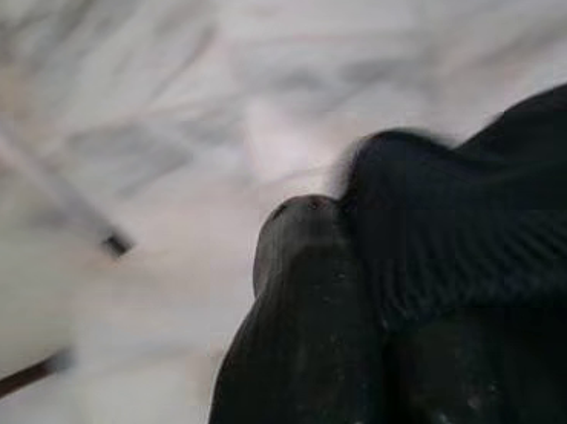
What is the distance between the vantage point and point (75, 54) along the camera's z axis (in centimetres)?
92.2

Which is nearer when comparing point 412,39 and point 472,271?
point 472,271

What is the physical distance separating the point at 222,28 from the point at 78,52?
218 millimetres

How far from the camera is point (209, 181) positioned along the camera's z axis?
83.3 cm

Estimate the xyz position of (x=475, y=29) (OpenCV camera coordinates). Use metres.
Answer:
(0.270, -0.256, 0.843)

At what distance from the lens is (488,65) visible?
825 millimetres

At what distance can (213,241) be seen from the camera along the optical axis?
2.665ft

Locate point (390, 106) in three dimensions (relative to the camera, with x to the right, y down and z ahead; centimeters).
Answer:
(14.6, -14.4, 82.7)

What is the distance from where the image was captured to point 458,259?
0.07 metres

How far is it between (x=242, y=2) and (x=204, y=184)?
0.952ft

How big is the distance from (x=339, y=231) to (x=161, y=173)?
790mm

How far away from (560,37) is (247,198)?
482 millimetres

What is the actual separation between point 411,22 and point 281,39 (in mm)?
187

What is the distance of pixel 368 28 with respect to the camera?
0.87 metres

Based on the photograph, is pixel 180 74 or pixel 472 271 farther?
pixel 180 74

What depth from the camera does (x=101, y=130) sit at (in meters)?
0.88

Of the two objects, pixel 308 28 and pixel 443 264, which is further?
pixel 308 28

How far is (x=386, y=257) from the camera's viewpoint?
69mm

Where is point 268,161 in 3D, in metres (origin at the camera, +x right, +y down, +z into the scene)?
(-0.018, -0.068, 0.828)

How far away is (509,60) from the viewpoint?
2.699 feet
